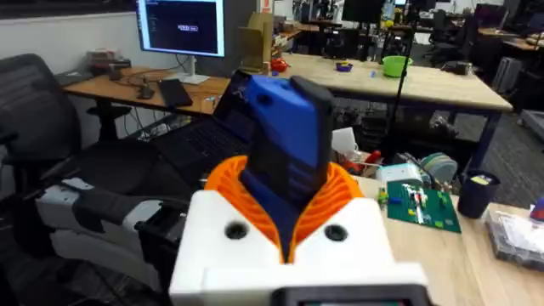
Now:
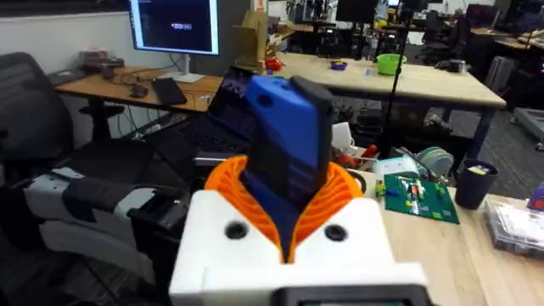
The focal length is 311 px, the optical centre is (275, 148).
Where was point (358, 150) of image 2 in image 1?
[361, 156]
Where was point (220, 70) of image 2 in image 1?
[226, 71]
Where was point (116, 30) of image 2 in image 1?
[123, 30]
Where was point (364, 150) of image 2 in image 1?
[367, 156]
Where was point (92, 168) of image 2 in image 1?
[98, 170]
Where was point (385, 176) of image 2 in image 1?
[388, 183]
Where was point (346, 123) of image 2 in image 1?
[350, 128]
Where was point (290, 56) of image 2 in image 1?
[295, 57]
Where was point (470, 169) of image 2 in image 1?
[473, 179]
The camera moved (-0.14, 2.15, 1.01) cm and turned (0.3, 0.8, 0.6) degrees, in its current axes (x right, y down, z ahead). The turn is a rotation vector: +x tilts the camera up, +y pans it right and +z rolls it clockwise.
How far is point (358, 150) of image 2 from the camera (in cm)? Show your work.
Match in image 1: (361, 156)
Lens distortion: small
Without the rotation = (361, 156) rotated by (-0.3, -0.8, -0.6) degrees = (356, 157)
Shift in y = 157 - 150 = 7 px, too small to triangulate
Estimated depth ≈ 117.8 cm
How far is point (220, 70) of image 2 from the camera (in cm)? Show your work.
Match in image 1: (226, 71)
Lens distortion: small
Without the rotation = (226, 71) rotated by (-0.3, -0.8, -0.6) degrees = (221, 73)
Shift in y = 73 - 70 = 3 px, too small to triangulate
Estimated depth ≈ 240.4 cm
